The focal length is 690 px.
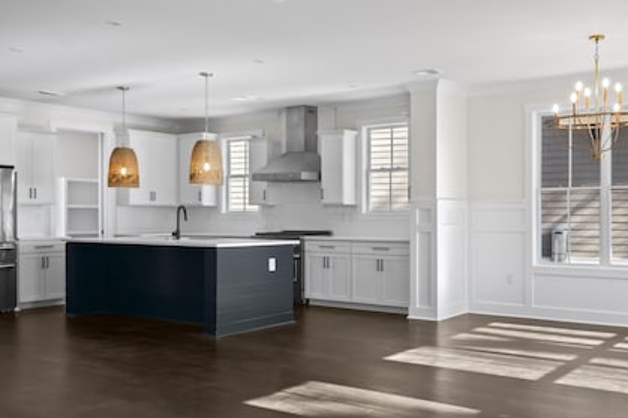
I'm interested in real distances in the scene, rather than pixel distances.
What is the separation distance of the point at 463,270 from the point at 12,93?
19.5 ft

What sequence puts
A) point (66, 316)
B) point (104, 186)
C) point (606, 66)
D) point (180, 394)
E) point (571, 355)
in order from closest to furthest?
point (180, 394)
point (571, 355)
point (606, 66)
point (66, 316)
point (104, 186)

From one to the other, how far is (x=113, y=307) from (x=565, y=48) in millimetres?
5652

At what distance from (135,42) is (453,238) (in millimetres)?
4002

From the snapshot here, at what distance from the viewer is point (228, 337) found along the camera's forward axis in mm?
6531

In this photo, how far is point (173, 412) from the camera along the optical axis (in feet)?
13.2

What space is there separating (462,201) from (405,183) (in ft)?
3.08

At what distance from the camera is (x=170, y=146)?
10.7 metres

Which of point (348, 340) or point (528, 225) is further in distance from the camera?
point (528, 225)

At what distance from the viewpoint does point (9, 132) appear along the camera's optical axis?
28.3 ft

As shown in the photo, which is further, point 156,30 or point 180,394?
point 156,30

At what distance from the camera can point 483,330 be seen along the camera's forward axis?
680cm

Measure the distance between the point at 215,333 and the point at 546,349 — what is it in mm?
3059

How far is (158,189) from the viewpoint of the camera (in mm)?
10455

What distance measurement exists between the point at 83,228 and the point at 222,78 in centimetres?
363

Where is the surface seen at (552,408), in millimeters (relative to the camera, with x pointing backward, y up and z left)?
(-3962, -1192, -1425)

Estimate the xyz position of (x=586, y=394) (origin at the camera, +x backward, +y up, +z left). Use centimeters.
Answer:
(-426, -120, -176)

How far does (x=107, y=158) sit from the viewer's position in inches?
396

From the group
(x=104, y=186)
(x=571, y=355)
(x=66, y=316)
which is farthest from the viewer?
(x=104, y=186)

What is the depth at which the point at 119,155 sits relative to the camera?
7.62 m

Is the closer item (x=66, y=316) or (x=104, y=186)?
(x=66, y=316)

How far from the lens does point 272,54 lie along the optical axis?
652cm

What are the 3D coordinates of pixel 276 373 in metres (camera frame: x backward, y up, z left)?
(-4.98, -1.20, 0.27)
